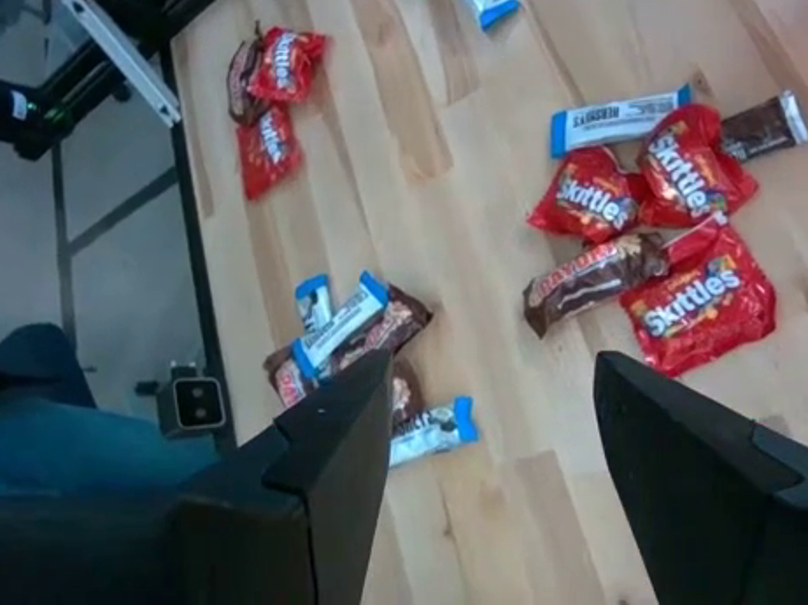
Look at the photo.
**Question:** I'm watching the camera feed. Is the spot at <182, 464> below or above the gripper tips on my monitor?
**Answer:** below

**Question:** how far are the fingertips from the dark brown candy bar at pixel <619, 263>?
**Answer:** 25.2 centimeters

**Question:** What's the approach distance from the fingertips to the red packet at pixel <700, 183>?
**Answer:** 22.6 centimeters

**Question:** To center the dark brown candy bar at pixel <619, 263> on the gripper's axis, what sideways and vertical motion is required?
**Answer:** 8.8 centimeters to the right, 5.2 centimeters down

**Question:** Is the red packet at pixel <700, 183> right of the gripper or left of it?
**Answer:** right

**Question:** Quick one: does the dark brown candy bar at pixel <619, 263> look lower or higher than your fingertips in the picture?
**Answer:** higher

